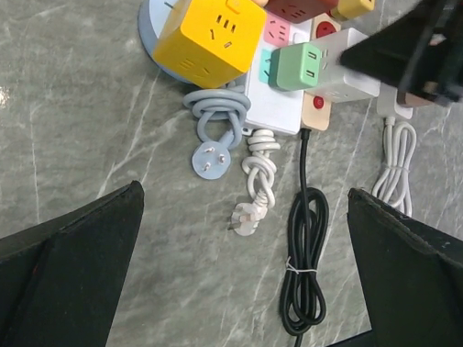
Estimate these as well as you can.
If the red button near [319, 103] were picked up and set down at the yellow cube adaptor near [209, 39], which way would it have moved across the image: left or right?
Options: left | right
left
What lateral direction should the gripper take to approach the green plug?
Options: left | right
right
On the screen, to get to the yellow cube adaptor, which vertical direction does the red button need to take?
Options: down | up
up
Would carrying the yellow cube adaptor to the red button move it farther from the camera or closer to the camera?
Options: closer | farther
farther
